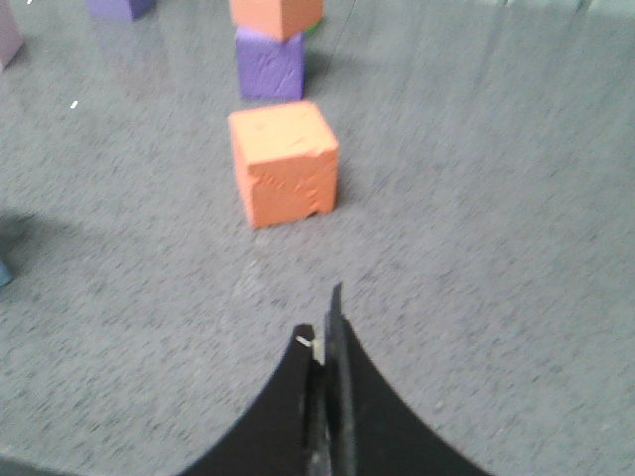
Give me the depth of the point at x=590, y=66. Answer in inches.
21.0
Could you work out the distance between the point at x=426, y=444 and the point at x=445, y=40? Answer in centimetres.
58.1
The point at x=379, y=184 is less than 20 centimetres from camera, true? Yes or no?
No
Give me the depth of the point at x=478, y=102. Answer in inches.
18.9
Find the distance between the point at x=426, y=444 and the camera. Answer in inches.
2.6
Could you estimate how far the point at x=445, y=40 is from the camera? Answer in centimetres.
57.5
